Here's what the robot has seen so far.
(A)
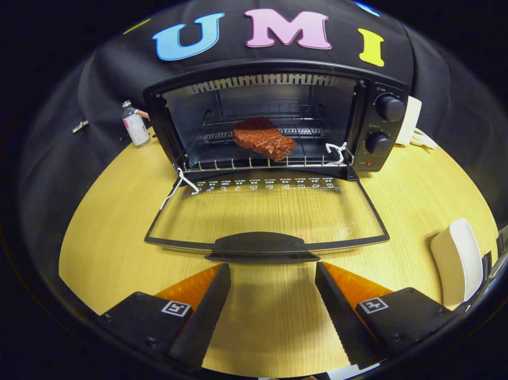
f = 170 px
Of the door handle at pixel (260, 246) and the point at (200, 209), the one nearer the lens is the door handle at pixel (260, 246).
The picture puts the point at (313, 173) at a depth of 244 mm.
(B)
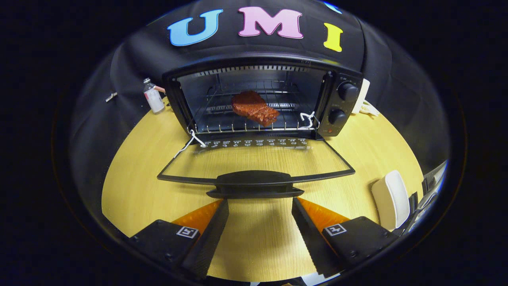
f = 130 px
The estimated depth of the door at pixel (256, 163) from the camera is 235 mm.
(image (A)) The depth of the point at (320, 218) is 200 mm.
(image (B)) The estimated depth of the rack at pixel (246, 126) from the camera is 260 mm.
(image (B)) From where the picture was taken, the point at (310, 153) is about 249 mm away.
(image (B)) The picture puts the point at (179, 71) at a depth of 130 mm.
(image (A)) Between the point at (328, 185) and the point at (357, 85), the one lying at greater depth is the point at (328, 185).
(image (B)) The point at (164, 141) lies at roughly 291 mm from the camera.
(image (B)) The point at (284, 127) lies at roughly 251 mm from the camera.
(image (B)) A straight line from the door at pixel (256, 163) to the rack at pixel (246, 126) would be 89 mm long.
